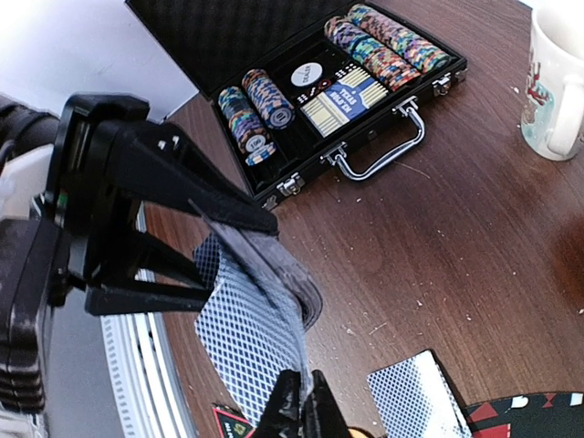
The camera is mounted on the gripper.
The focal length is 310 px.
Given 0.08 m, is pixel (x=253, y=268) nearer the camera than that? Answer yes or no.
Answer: no
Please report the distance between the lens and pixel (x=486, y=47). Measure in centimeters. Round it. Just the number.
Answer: 32
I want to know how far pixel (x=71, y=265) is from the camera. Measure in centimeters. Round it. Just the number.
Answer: 11
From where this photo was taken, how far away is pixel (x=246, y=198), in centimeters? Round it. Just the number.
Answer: 15
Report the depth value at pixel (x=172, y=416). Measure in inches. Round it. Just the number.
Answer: 12
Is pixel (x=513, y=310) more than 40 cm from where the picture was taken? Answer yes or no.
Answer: no
